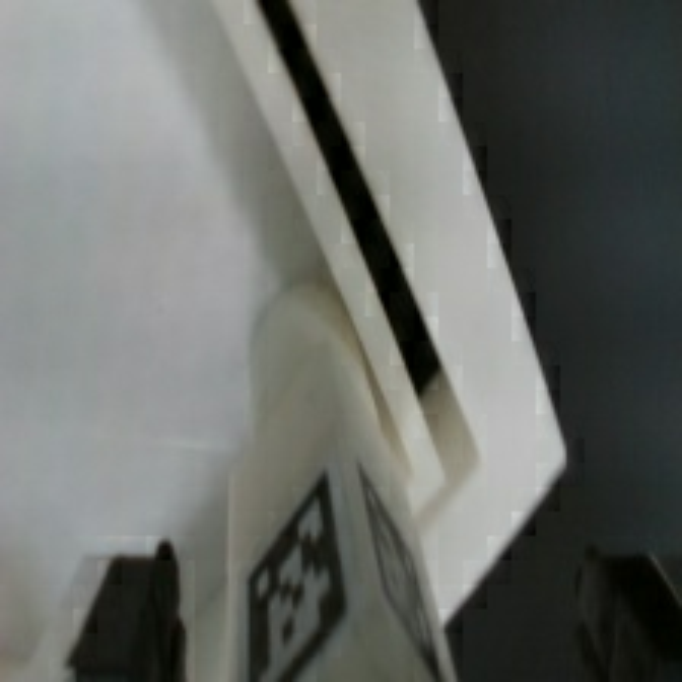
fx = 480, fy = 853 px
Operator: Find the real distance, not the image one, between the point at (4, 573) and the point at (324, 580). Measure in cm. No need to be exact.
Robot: 11 cm
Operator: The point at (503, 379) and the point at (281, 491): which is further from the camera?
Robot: the point at (503, 379)
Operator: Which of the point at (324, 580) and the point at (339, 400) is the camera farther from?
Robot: the point at (339, 400)
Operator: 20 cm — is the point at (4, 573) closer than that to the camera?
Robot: yes
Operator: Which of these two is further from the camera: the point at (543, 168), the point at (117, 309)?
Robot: the point at (543, 168)
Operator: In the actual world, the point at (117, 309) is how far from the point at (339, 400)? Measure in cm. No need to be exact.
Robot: 7 cm
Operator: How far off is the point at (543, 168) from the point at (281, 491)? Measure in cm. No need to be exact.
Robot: 10 cm
